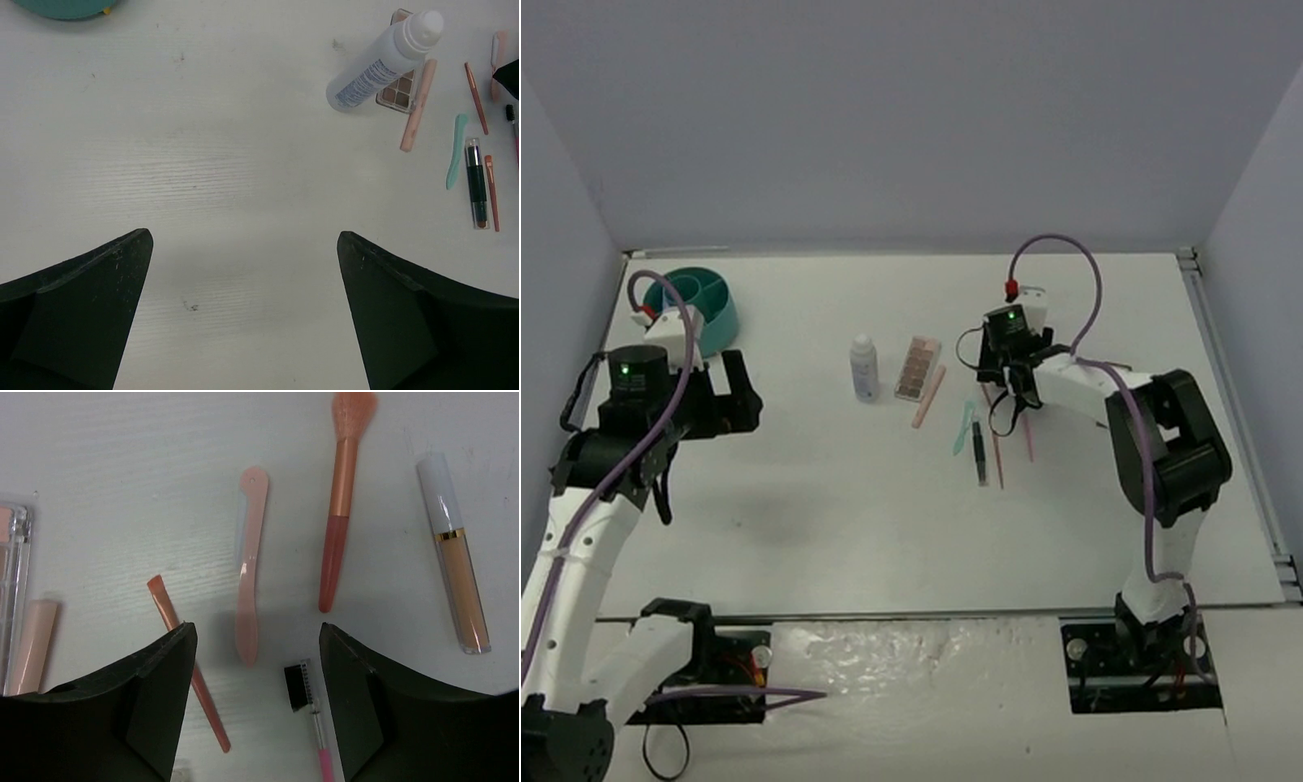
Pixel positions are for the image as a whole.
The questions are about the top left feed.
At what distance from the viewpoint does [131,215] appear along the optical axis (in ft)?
1.093

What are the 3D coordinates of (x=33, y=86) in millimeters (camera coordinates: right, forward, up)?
(-228, 320, 116)

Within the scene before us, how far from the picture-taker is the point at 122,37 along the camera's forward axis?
341 millimetres

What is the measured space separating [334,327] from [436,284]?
0.321 m

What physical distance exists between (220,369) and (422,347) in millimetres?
317

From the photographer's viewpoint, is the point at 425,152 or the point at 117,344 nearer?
the point at 117,344

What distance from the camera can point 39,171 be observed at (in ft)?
1.040

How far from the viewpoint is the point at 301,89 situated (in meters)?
0.381

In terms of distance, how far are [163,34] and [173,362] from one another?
0.356 m

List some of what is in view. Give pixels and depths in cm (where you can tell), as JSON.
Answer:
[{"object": "black stick", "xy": [476, 183], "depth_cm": 41.4}, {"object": "pale pink stick", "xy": [418, 105], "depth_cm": 40.3}, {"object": "teal spatula", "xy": [456, 150], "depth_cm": 41.9}, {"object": "white bottle", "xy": [381, 62], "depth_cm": 28.2}, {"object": "pinkish-brown palette", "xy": [397, 88]}]

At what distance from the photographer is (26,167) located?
315mm

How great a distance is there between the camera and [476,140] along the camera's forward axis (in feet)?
1.367

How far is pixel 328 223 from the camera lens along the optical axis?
378 millimetres

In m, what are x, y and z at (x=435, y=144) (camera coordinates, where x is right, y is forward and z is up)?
(0.236, 0.416, 0.073)

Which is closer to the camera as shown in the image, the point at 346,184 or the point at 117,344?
the point at 117,344

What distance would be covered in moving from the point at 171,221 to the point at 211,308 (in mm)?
104

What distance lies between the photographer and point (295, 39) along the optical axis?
38.3 cm

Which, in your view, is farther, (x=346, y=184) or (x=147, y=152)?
(x=346, y=184)
